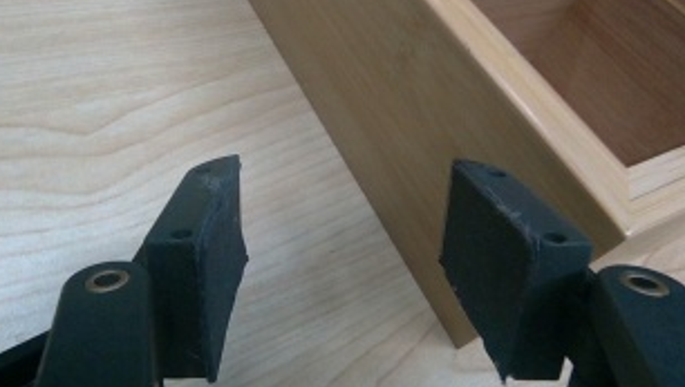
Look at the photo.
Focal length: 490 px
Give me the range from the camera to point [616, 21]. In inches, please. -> 6.4 inches
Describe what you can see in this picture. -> Two dark gripper fingers are open above a light wood-grain surface, with the corner of an open wooden box or drawer on the right.
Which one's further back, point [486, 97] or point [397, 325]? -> Point [397, 325]
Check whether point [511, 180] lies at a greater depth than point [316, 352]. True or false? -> False
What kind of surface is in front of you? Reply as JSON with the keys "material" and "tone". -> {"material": "wood grain", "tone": "light"}
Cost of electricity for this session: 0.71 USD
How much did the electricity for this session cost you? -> The electricity for this session cost 0.71 USD.
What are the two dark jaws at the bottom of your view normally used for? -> Gripping and picking up objects
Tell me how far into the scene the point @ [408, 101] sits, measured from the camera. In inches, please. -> 5.4 inches
